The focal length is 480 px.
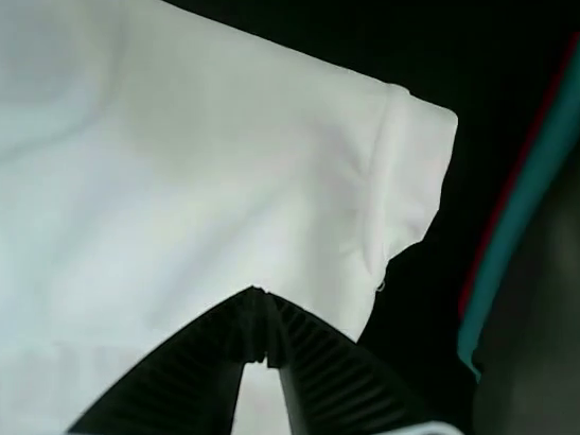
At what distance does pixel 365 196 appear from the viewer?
0.178 m

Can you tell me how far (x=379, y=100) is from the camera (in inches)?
7.49

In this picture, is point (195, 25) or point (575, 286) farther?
point (195, 25)

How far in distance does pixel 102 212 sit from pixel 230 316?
10.3 cm

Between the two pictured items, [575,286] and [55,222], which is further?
[55,222]

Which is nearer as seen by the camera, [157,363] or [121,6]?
[157,363]

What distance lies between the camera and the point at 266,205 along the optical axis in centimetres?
17.5

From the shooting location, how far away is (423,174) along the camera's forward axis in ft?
0.647

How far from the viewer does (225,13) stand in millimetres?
187

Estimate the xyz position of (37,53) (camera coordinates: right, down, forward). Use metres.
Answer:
(-0.095, -0.061, 0.181)

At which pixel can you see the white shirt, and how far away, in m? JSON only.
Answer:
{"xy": [141, 164], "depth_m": 0.187}

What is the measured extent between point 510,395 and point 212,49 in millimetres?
157

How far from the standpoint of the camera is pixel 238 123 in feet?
0.554

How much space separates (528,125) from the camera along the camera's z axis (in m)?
0.202

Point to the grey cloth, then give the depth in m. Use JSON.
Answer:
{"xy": [576, 323], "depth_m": 0.140}

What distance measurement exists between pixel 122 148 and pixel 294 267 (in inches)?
3.19

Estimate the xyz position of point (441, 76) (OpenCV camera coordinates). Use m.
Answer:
(0.061, -0.057, 0.197)

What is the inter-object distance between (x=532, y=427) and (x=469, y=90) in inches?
4.97

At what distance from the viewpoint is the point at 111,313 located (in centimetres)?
17.8
